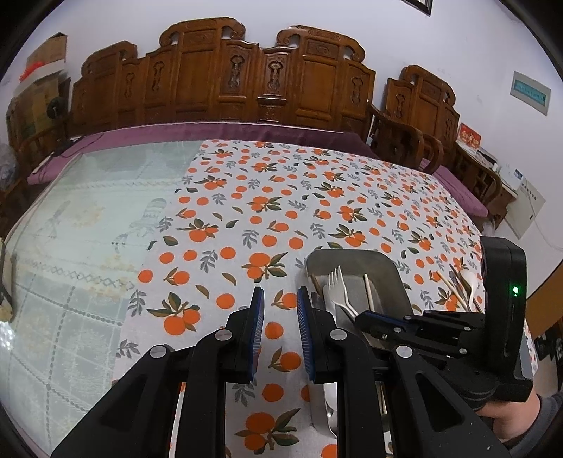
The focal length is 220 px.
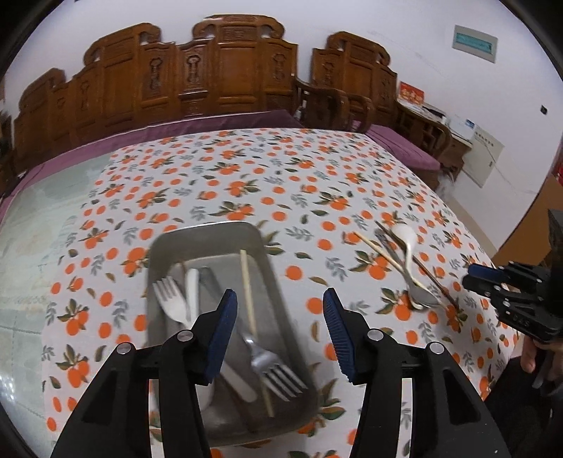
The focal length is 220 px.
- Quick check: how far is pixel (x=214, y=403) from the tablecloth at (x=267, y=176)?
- 373 millimetres or so.
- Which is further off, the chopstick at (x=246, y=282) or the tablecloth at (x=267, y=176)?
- The tablecloth, it's more distant.
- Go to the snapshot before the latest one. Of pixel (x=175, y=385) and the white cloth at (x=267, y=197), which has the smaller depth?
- Looks like pixel (x=175, y=385).
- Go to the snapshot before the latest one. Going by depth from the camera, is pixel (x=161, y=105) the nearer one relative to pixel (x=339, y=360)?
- No
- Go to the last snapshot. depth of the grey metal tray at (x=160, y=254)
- Depth: 212 millimetres.
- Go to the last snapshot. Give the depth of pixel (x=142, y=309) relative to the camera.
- That's 202 millimetres.
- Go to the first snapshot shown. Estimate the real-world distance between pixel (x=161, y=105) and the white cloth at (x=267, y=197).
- Approximately 1139 millimetres.
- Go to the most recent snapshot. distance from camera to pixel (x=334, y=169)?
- Somewhere near 462 millimetres.
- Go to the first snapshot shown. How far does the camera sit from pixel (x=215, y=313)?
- The depth is 233 millimetres.
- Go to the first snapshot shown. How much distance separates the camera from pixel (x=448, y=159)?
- Pixel (x=448, y=159) sits about 1210 millimetres away.
